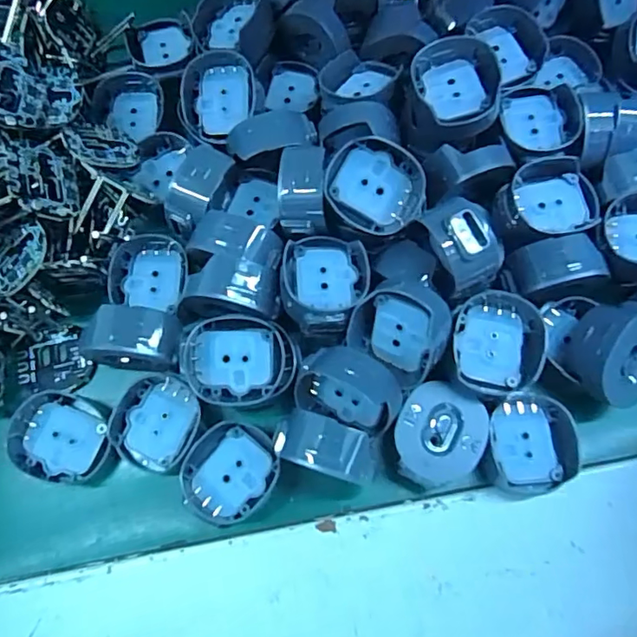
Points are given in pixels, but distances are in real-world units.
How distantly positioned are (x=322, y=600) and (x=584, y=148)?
0.16m

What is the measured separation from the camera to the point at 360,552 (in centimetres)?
15.1

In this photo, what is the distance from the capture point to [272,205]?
0.17m

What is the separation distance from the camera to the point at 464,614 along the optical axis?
148 mm

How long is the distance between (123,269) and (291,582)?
108 millimetres

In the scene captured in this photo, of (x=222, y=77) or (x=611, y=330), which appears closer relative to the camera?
(x=611, y=330)

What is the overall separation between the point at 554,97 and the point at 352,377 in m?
0.11

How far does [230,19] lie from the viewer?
0.18 meters

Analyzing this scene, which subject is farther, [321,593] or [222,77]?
[222,77]

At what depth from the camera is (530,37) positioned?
7.01 inches

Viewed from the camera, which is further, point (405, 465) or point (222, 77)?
point (222, 77)

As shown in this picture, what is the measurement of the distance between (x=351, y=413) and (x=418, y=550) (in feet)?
0.15

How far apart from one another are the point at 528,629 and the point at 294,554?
69 millimetres

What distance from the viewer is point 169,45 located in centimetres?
19.4

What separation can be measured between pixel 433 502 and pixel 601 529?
0.158 feet

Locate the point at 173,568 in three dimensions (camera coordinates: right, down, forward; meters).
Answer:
(-0.042, 0.072, 0.149)

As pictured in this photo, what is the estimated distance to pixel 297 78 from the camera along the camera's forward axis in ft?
0.62

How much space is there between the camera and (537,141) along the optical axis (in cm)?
17.1

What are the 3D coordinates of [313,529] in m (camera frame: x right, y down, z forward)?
(-0.002, 0.062, 0.153)

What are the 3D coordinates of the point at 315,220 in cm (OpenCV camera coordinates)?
(-0.1, -2.9, 15.6)

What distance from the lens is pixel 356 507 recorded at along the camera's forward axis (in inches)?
6.11
